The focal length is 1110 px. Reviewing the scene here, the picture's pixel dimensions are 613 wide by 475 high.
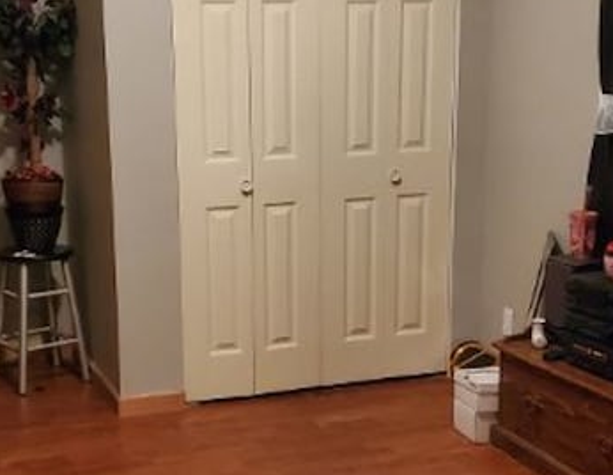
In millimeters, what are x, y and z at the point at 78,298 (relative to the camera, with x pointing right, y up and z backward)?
(-1018, -273, -4935)

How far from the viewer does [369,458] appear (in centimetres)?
386

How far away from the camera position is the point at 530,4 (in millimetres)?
4330

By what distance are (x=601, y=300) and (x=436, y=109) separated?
135 cm

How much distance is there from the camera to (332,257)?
4524 mm

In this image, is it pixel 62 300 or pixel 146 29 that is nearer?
pixel 146 29

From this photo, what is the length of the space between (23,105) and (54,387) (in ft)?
3.91

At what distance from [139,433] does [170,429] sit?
0.12 meters

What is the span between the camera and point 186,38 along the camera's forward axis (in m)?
4.13

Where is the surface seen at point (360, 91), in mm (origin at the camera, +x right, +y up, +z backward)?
(211, 574, -4429)

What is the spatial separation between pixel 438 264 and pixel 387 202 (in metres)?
0.37

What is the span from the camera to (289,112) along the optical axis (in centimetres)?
434

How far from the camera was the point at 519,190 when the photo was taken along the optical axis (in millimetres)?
4471

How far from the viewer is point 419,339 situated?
4.74m

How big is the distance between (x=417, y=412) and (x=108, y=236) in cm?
138

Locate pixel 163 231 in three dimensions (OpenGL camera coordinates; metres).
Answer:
(-0.54, 0.02, -4.23)

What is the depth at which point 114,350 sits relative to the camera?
171 inches

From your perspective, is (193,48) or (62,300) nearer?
(193,48)

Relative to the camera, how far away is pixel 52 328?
4.92 m

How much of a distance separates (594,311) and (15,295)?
2.50 meters
